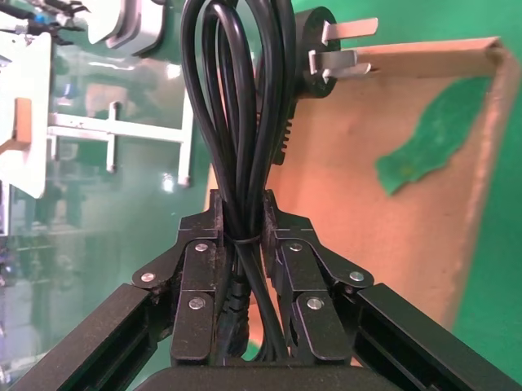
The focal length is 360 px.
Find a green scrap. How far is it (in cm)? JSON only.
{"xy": [432, 138], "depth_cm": 25.0}
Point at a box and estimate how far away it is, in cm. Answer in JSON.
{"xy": [364, 196], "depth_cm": 29.0}
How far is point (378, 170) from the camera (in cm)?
28.0
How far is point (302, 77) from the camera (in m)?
0.219
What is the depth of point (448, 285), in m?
0.244
